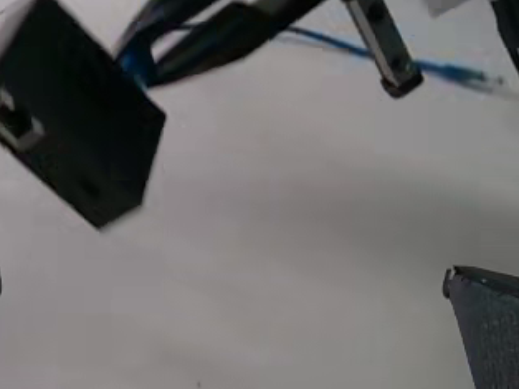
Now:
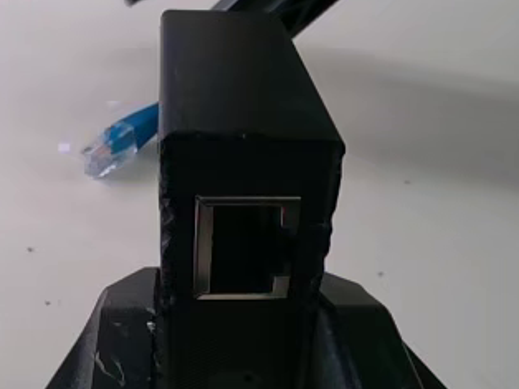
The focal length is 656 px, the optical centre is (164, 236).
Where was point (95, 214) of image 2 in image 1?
[32, 239]
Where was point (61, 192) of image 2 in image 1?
[7, 218]
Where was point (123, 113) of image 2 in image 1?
hidden
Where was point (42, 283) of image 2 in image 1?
out of view
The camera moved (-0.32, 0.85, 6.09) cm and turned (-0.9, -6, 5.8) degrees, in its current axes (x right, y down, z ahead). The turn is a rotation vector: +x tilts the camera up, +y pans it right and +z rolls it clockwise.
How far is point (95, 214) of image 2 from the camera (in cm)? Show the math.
Same point in image 1: (32, 239)
Lens distortion: small
Without the rotation = (32, 239) rotated by (0.9, 6, -5.8) degrees = (103, 238)
Shift in y = 238 - 214 = 24 px
Pixels from centre = 238 - 236 = 2 px
Depth = (focal length * move down - pixels from centre * move ahead) / shift = (656 * 0.85 - 2 * 6.09) / 24 = (557.6 - 12.18) / 24 = 545.42 / 24 = 22.7 cm
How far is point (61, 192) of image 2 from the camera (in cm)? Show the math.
Same point in image 1: (7, 218)
Lens distortion: small
Without the rotation = (7, 218) rotated by (0.9, 6, -5.8) degrees = (76, 220)
Shift in y = 220 - 192 = 28 px
Pixels from centre = 220 - 236 = -16 px
Depth = (focal length * move down - pixels from centre * move ahead) / shift = (656 * 0.85 - (-16) * 6.09) / 28 = (557.6 - (-97.44)) / 28 = 655.04 / 28 = 23.4 cm
